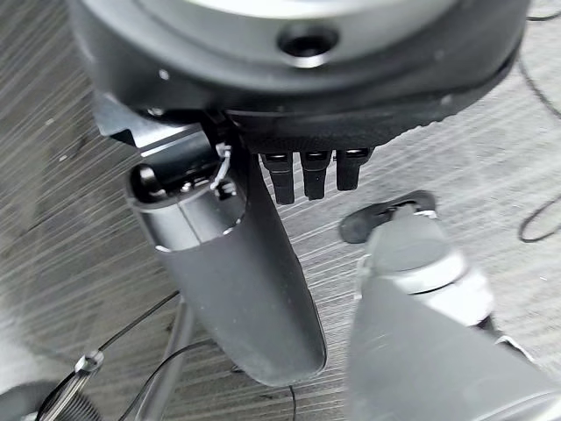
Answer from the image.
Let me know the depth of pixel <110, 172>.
About 714 millimeters

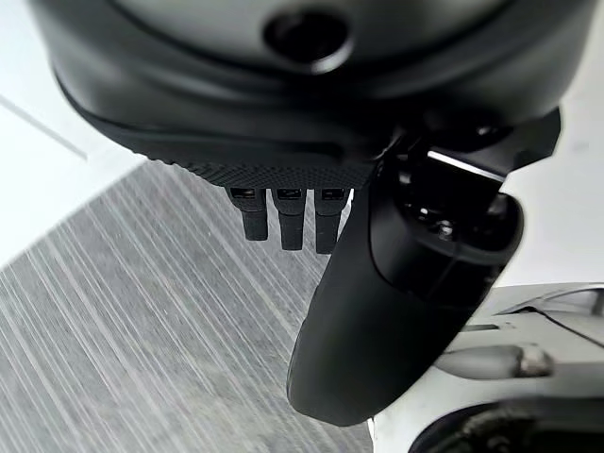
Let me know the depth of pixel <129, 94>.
About 50 millimeters

